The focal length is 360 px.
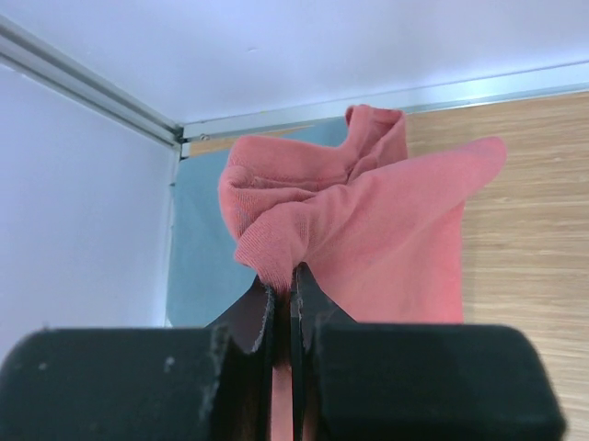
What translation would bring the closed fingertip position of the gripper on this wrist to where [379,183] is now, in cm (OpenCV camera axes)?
(4.8, -3.9, 4.1)

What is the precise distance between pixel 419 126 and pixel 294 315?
1.177ft

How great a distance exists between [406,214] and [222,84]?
1.074 ft

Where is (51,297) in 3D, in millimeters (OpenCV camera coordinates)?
(-266, 82, 389)

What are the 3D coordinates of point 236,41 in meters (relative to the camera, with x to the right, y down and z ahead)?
(-0.058, -0.180, 0.357)

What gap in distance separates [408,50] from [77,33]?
1.076ft

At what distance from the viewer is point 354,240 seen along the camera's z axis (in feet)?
0.583

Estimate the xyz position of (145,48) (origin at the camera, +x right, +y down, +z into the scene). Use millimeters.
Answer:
(-156, -182, 373)

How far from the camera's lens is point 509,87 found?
1.199 ft

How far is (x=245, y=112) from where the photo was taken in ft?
1.649

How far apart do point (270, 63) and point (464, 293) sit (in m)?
0.311

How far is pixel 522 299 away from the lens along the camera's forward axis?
330 millimetres

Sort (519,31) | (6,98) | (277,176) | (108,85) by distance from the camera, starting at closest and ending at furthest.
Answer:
(277,176)
(519,31)
(6,98)
(108,85)

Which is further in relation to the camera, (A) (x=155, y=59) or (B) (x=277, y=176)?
(A) (x=155, y=59)

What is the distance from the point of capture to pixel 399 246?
194mm

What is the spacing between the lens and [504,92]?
36.7cm

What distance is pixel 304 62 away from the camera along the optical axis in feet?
1.254

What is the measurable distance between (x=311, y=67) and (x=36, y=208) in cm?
32.9

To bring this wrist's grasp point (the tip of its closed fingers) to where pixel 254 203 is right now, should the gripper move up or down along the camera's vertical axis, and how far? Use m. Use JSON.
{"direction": "up", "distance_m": 0.026}

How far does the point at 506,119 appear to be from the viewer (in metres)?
0.362

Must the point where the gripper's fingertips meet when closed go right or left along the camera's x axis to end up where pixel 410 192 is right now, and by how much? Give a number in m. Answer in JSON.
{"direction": "right", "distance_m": 0.068}

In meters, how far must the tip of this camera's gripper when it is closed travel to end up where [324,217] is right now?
0.027

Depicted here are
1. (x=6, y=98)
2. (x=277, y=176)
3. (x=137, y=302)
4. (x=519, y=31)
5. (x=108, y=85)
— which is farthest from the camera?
(x=137, y=302)

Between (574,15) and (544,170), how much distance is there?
130 millimetres

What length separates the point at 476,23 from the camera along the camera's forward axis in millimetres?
310

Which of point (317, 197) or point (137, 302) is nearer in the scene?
point (317, 197)

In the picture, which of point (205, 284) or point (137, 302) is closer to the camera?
point (205, 284)
